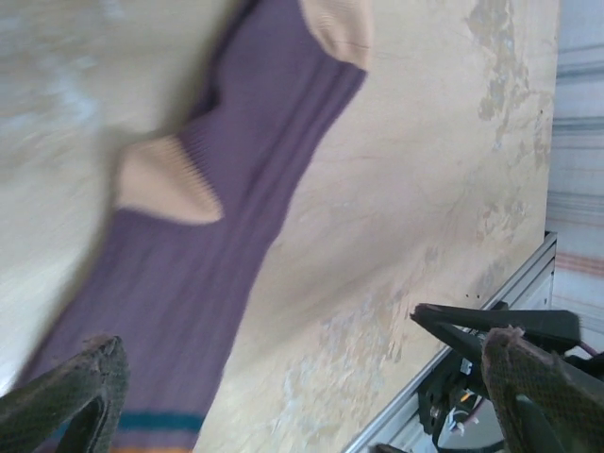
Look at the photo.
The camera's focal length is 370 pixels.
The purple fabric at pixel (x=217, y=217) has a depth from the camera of 18.0 centimetres.
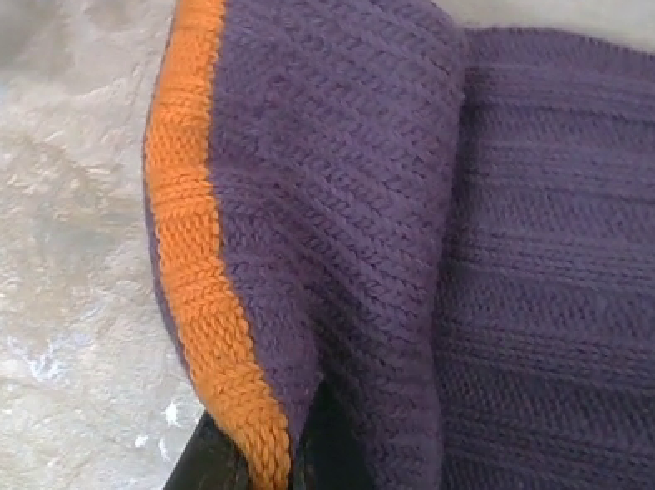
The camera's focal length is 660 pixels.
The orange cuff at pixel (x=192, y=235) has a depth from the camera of 8.0 centimetres.
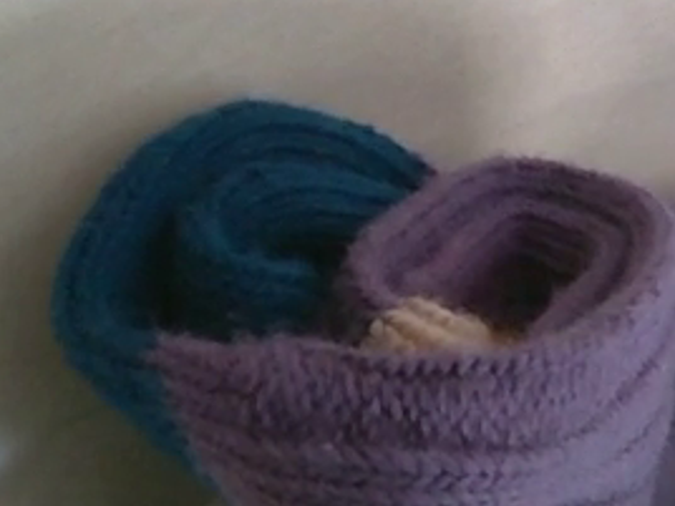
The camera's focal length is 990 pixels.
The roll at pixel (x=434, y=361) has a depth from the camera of 6.6 centimetres.
